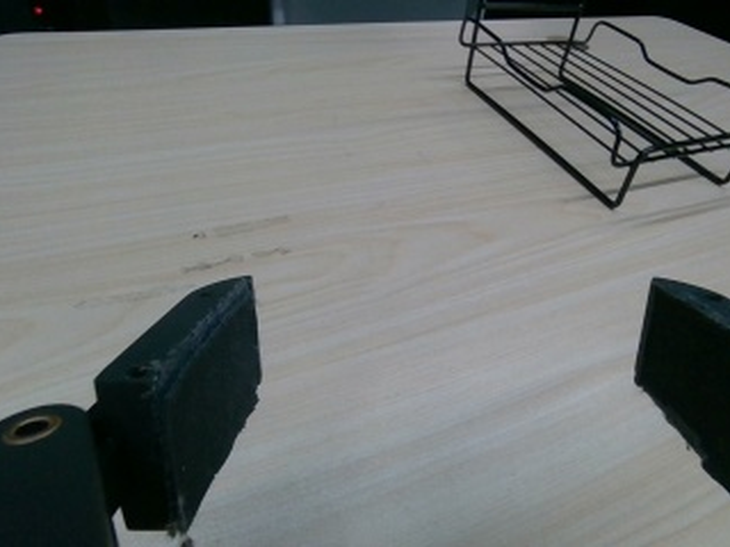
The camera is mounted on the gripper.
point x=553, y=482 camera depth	17.8 cm
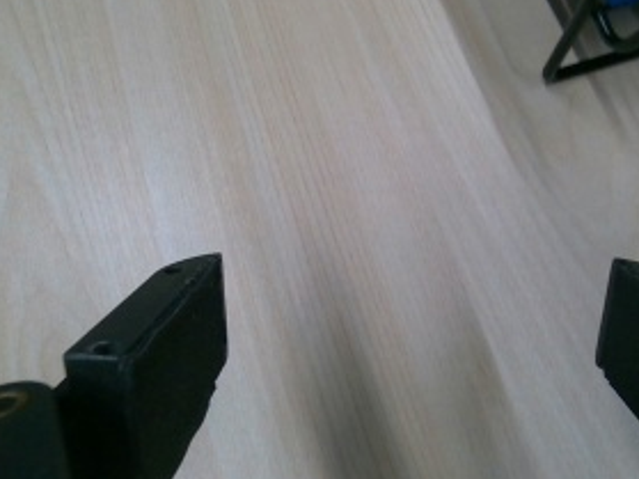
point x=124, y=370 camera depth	6.5 cm
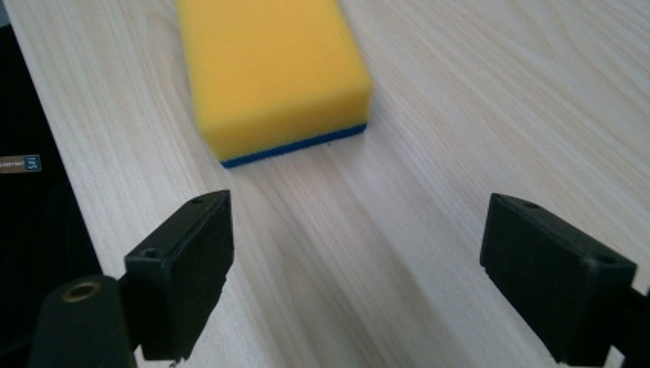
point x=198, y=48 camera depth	13.7 cm
